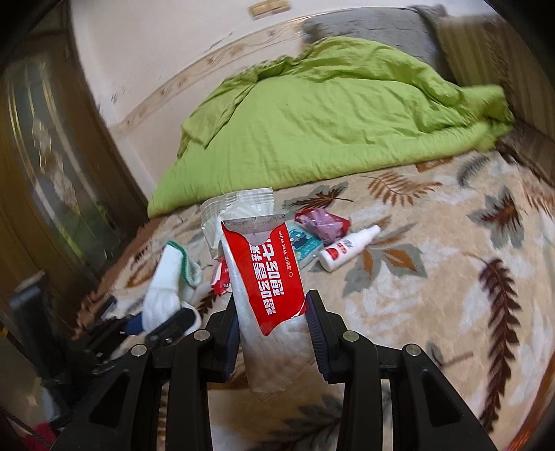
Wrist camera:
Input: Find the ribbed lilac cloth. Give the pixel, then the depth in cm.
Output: Not in the image.
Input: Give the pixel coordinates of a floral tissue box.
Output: No floral tissue box visible.
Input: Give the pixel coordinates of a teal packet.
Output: <302, 244>
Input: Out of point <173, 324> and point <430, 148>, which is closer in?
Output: Point <173, 324>.
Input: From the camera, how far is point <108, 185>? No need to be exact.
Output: 84 cm.
